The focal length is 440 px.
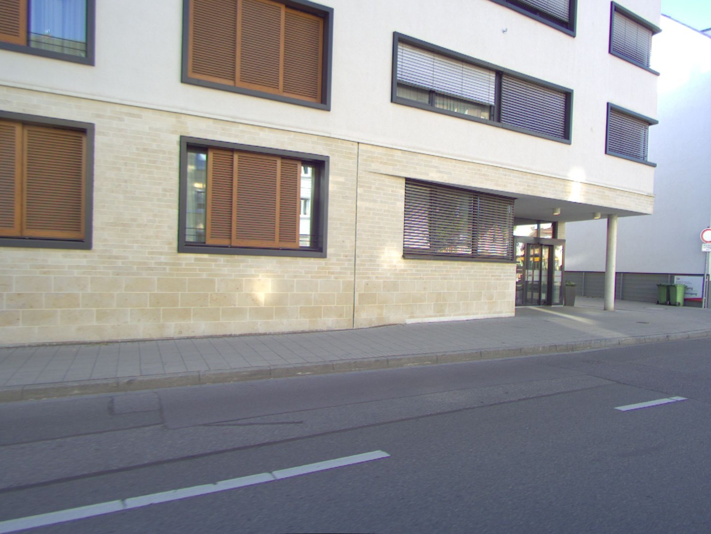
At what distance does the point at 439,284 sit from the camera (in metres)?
11.4

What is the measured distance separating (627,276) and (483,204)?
1454 cm

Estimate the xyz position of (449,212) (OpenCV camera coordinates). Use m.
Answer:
(2.46, -1.36, 11.66)

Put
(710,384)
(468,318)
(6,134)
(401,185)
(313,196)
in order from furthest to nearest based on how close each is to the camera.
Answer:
(468,318) → (401,185) → (313,196) → (6,134) → (710,384)

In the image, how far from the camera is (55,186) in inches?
285

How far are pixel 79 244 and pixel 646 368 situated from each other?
955 centimetres

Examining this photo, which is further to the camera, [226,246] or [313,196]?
[313,196]

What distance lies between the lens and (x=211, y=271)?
825 centimetres

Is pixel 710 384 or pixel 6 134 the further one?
pixel 6 134

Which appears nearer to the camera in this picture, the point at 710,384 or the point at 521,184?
the point at 710,384

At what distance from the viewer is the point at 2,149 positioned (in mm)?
6868

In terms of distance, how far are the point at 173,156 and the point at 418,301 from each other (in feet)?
21.0

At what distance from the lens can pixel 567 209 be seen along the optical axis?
16.0m

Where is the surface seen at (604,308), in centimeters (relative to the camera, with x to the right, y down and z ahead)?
(870, 139, 1586)

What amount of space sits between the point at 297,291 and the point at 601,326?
25.8 feet

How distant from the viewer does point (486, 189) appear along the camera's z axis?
12070mm

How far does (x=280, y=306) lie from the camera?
29.2 ft

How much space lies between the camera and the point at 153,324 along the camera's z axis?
25.5 feet

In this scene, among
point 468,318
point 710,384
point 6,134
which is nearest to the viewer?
point 710,384

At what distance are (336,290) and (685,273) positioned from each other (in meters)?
17.9

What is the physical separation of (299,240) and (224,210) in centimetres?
188

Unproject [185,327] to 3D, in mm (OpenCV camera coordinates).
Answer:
(-3204, 1082, 8026)

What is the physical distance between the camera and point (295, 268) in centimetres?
905
